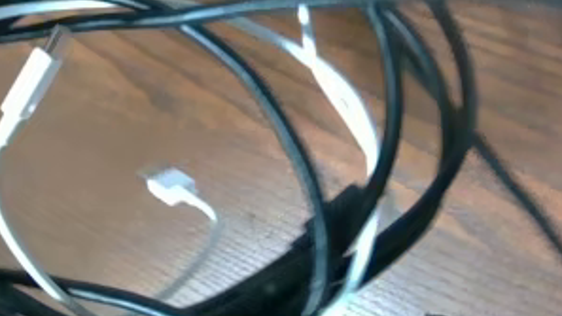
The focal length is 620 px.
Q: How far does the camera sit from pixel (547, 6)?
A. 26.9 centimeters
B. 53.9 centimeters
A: A.
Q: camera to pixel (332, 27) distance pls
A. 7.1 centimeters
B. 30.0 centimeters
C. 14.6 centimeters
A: B.
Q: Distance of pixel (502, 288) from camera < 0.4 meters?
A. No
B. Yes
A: B.
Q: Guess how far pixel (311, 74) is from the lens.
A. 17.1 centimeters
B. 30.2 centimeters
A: B.
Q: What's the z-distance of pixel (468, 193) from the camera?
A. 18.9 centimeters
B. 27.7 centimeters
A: B.
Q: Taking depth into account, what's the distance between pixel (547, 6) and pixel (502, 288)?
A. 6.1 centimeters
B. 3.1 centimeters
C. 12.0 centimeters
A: C.
